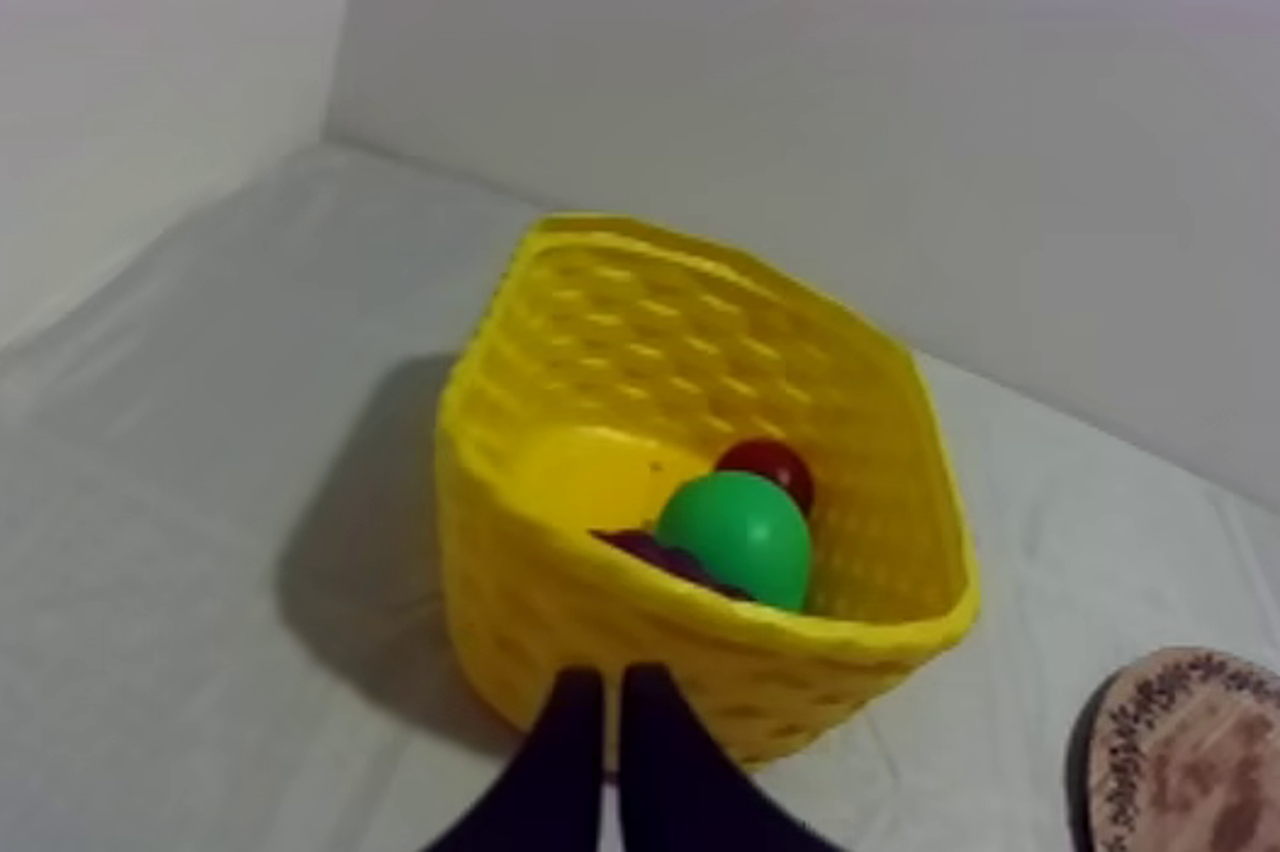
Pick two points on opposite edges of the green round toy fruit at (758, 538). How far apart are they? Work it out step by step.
True span ~ 5.9 cm
Edges: (674, 493), (809, 566)
Span in the image = sqrt((809 - 674)**2 + (566 - 493)**2) = 153 px
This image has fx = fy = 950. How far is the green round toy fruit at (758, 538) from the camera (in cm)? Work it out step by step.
Depth = focal length * true span / span in the image = 950 * 5.9 / 153 = 36.6 cm
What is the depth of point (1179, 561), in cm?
50.2
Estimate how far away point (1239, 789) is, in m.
0.341
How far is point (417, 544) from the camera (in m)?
0.380
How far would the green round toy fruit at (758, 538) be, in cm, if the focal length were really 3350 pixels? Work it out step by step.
Depth = focal length * true span / span in the image = 3350 * 5.9 / 153 = 129.2 cm
